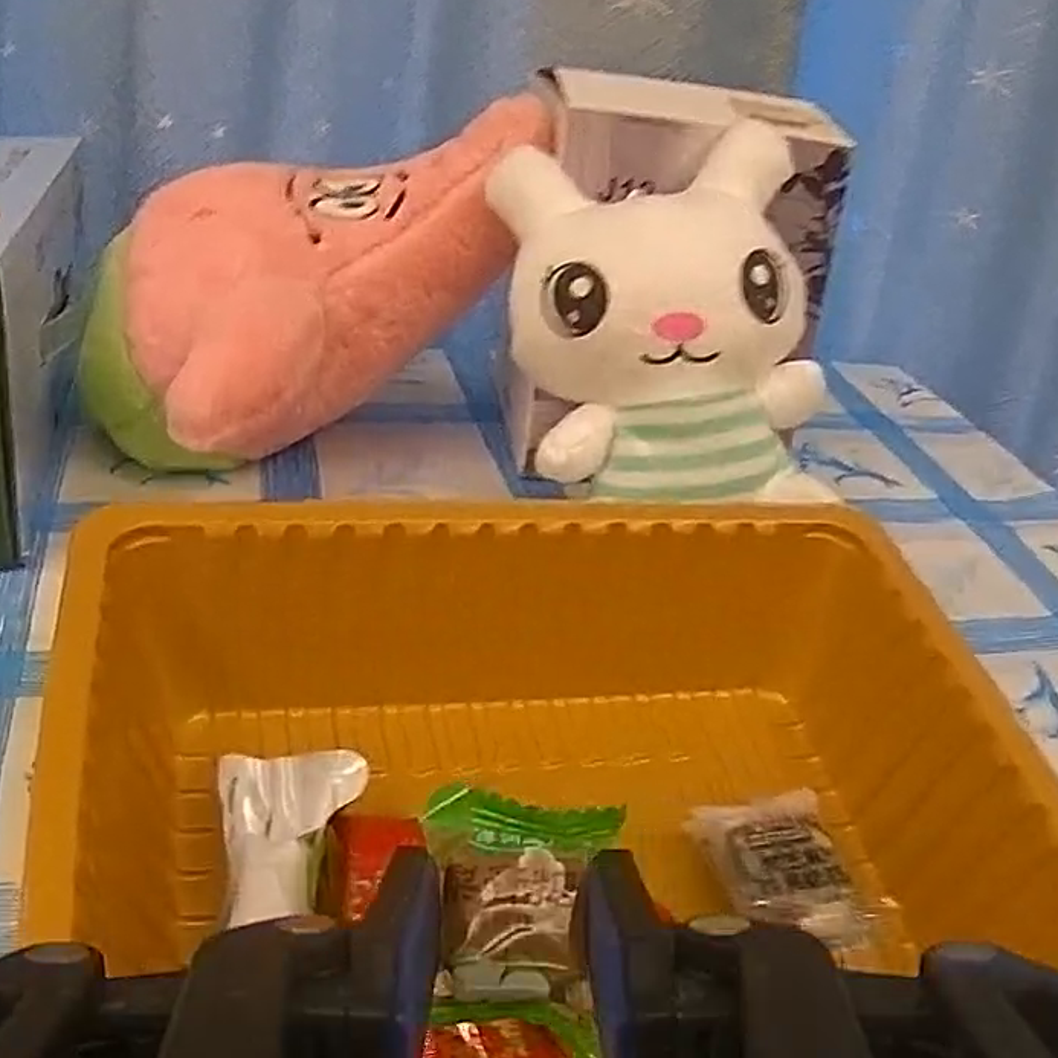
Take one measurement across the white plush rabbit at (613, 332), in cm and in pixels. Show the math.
True size ≈ 12.3 cm
Endpoints: (510, 347), (805, 305)
Apparent size = √((805 - 510)² + (347 - 305)²) = 298 px
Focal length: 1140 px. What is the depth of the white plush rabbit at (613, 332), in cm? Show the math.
Distance = focal length · true size / apparent size = 1140 · 12.3 / 298 = 47.1 cm
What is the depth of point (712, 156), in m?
0.455
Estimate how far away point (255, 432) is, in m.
0.442
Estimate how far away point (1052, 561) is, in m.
0.549
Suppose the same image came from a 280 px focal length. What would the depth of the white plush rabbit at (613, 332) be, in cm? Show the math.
Distance = focal length · true size / apparent size = 280 · 12.3 / 298 = 11.6 cm
